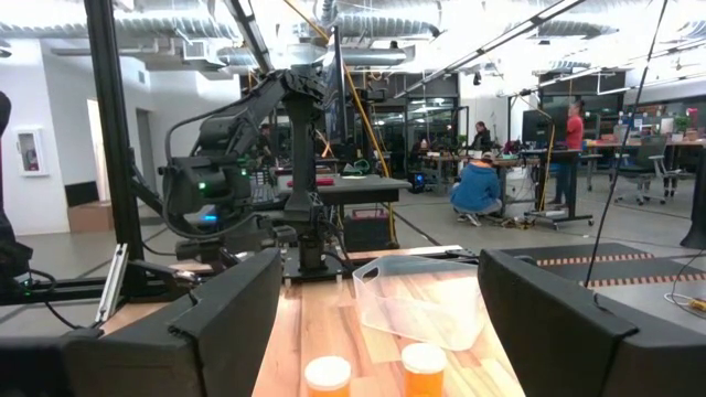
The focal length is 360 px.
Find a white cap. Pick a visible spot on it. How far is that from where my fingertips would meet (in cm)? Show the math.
Where the fingertips would meet: at (386, 260), depth ≈ 10.9 cm
White cap: at (327, 373), depth ≈ 35.0 cm
Ahead = object depth - fingertip depth = 35.0 - 10.9 = 24.1 cm
Right of the fingertips ≈ -3.5 cm
Down from the fingertips ≈ 15.2 cm
Total distance = sqrt(ahead^2 + right^2 + down^2) = sqrt(24.1^2 + (-3.5)^2 + 15.2^2) = 28.7 cm
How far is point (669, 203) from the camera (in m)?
4.883
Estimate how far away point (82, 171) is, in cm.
461.7
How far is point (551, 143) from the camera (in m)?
3.921
